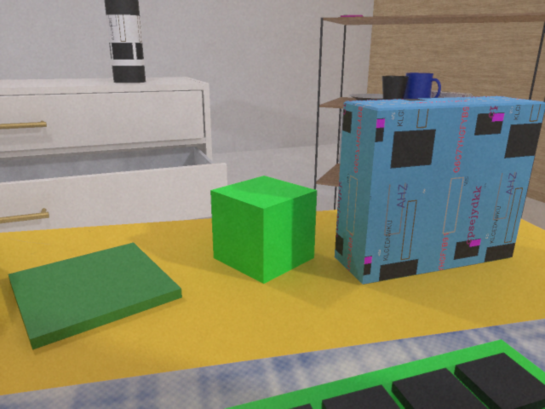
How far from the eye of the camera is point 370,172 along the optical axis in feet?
0.543

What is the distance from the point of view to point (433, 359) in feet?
0.385

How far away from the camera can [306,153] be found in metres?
3.273

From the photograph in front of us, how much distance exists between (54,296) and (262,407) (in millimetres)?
104

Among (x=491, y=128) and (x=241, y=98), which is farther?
(x=241, y=98)

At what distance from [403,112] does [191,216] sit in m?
0.769

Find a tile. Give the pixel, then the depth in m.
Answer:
(88, 292), 0.167 m

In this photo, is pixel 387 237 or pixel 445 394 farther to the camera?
pixel 387 237

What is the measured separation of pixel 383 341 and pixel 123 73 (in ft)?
3.330

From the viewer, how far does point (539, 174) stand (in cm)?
224.1

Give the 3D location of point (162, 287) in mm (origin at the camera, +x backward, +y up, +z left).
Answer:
(-171, -33, 44)

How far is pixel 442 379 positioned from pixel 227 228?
4.34 inches

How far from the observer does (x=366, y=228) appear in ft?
0.567

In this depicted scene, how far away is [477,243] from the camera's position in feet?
0.640

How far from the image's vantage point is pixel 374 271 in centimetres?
18.1

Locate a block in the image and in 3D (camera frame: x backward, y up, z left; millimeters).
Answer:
(263,226), at (-173, -9, 4)

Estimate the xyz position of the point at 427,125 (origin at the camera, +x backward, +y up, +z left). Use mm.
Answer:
(-166, 31, -60)

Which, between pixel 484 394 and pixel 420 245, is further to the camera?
pixel 420 245

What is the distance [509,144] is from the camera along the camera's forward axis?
0.597ft
